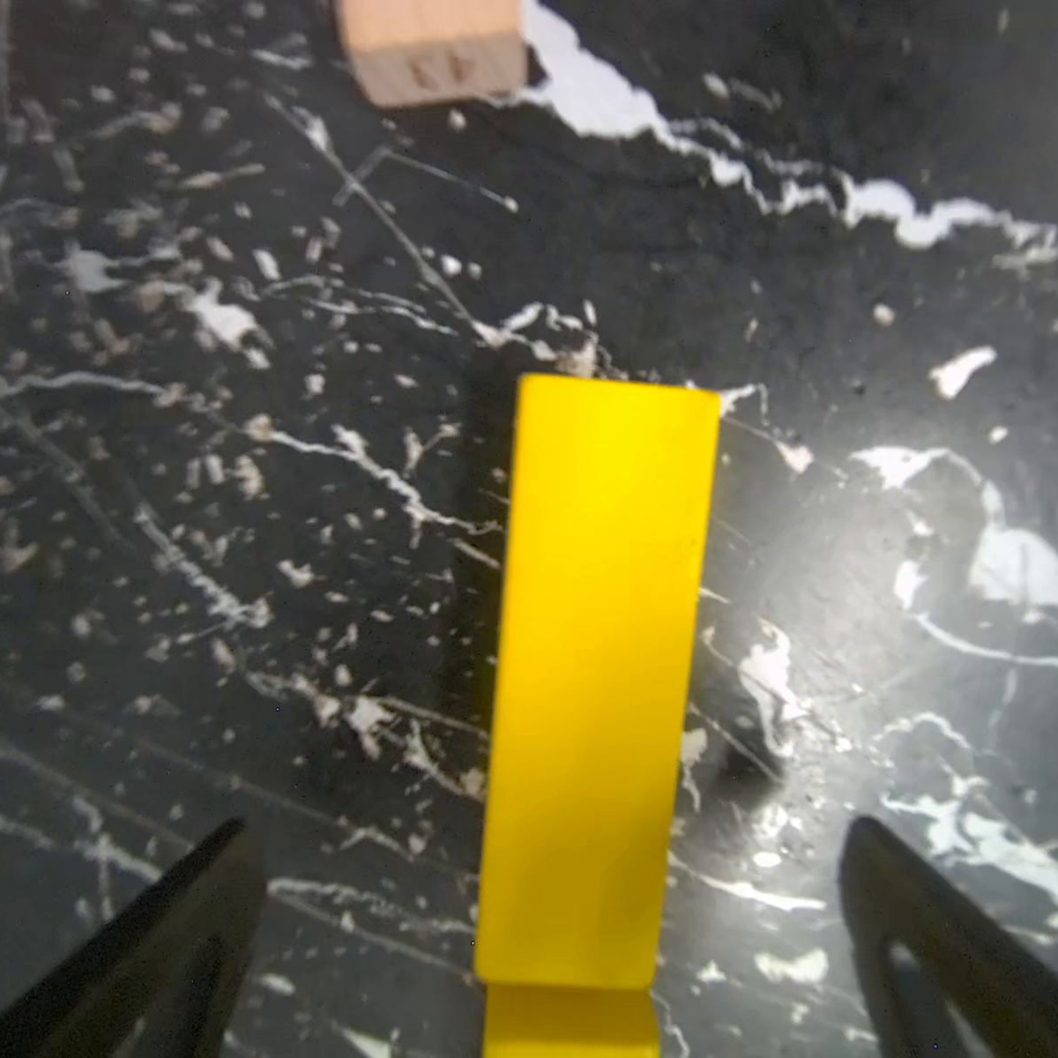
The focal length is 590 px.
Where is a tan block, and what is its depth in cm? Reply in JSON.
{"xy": [434, 55], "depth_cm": 8.4}
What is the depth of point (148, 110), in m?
0.094
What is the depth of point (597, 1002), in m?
0.094
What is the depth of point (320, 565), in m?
0.102
